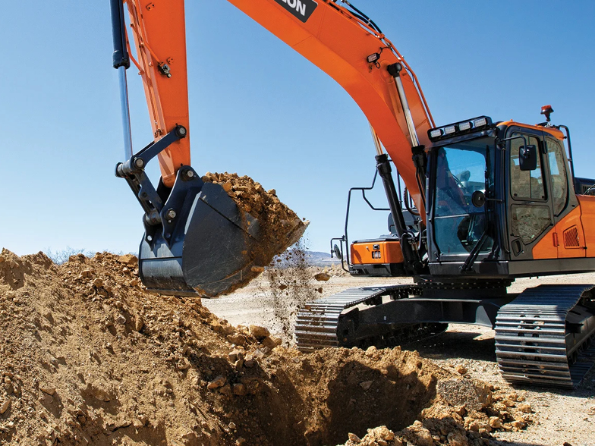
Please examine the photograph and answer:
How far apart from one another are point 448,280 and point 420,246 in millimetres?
532

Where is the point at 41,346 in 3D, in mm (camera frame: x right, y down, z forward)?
(-2001, 964, 4218)

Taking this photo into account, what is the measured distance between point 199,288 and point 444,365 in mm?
3612

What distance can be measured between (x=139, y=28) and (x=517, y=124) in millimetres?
4048

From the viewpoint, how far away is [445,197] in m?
6.08

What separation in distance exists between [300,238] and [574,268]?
363 centimetres

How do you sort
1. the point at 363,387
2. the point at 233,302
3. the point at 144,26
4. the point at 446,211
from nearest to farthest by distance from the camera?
the point at 144,26 < the point at 363,387 < the point at 446,211 < the point at 233,302

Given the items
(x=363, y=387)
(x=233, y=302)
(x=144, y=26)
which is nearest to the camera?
(x=144, y=26)

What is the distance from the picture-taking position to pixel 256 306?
46.9 ft

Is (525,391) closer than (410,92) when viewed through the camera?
Yes

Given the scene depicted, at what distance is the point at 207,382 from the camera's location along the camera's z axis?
4.64m

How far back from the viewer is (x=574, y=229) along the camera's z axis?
6.25 meters

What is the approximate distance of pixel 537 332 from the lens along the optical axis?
527 centimetres

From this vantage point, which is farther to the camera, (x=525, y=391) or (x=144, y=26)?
(x=525, y=391)

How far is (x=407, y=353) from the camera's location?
5400 mm

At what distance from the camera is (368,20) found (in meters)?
6.07

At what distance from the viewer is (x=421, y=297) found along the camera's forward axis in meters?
7.07

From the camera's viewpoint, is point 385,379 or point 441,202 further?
point 441,202

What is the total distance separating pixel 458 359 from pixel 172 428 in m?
4.07

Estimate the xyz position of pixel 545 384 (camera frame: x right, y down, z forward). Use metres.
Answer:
(2.44, 1.59, 5.28)

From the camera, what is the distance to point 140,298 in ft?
18.1

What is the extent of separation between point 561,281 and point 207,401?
55.2 ft

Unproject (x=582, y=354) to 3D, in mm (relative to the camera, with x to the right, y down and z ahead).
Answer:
(3347, 1547, 6305)
